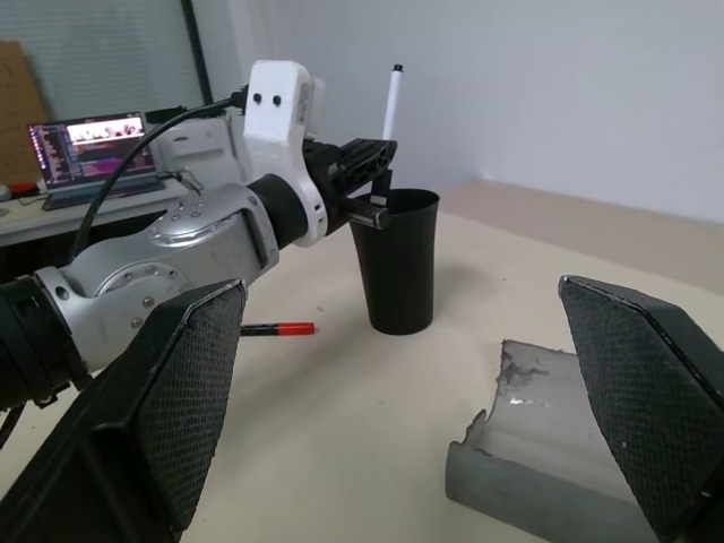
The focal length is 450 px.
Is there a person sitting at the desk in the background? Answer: No, nobody is visible there.
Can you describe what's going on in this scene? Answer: A silver and white robot arm reaches in from the left over a pale tabletop, with its gripper beside a black cup and a white pen with a dark tip upright there. A black and red marker and a worn grey tray-like piece lie on the table, and a laptop sits on another desk in the background. Two dark, textured gripper fingers frame the view at the bottom.
What depth does the camera see the black cup at [396, 260] at in millimeters? Answer: Approximately 359 millimeters
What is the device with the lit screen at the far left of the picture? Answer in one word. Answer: Laptop
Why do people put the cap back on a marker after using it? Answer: To keep it from drying out.
